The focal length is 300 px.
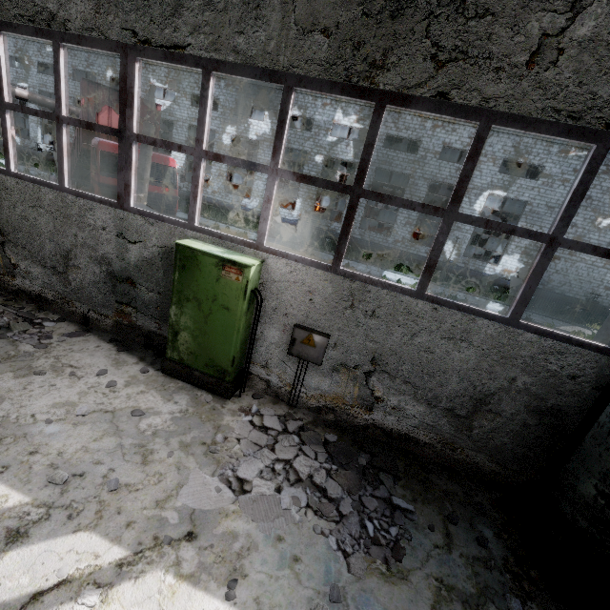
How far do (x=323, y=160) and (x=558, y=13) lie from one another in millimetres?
24922

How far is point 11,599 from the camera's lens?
2.56m

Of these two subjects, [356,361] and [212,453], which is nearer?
[212,453]

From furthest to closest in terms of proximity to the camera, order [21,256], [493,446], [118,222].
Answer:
[21,256], [118,222], [493,446]

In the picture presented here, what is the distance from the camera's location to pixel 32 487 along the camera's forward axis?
3.38 meters

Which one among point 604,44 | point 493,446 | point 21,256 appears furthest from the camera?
point 21,256

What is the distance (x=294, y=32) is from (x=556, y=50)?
10.1 ft

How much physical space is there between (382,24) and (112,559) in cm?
658

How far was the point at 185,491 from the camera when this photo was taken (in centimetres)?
372

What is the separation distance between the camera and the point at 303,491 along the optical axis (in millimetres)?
4062

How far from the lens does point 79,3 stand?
4633mm

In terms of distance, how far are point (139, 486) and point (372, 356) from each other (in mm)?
3603

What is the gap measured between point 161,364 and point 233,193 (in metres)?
30.1

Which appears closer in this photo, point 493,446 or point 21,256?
point 493,446

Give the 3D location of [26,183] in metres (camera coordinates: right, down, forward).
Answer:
(-5.37, -2.34, 5.87)

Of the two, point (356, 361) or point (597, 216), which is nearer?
point (356, 361)

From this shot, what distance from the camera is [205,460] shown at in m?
4.18

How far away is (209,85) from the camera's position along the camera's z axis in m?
4.50

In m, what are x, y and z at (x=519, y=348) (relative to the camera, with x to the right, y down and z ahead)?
(3.06, 0.62, 4.34)

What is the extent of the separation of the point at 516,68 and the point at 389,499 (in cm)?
565

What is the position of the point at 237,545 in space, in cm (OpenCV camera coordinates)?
(-73, 262, 332)

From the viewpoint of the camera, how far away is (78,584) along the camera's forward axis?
2.74 m

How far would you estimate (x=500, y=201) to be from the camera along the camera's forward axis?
31.8 m
